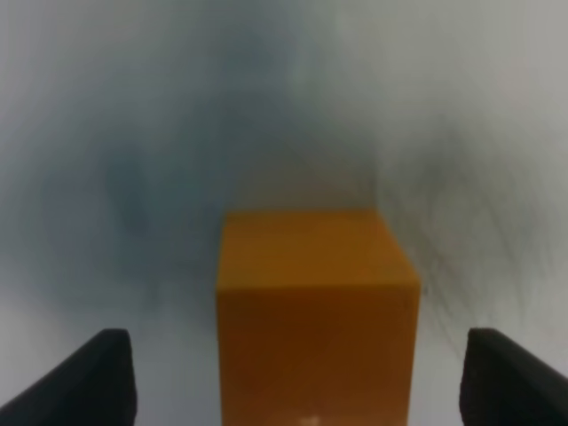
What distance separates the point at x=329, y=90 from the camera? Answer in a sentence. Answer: The picture puts the point at x=329, y=90 at a depth of 14.6 cm.
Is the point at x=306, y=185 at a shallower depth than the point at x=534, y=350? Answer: yes
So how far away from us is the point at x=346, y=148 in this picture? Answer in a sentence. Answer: The point at x=346, y=148 sits 15.2 cm from the camera.
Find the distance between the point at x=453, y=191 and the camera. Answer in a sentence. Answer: The scene depth at the point at x=453, y=191 is 15.8 cm.
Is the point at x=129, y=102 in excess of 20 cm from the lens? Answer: no
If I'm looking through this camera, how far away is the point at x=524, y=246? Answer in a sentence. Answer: From the viewpoint of this photo, the point at x=524, y=246 is 16.6 cm away.
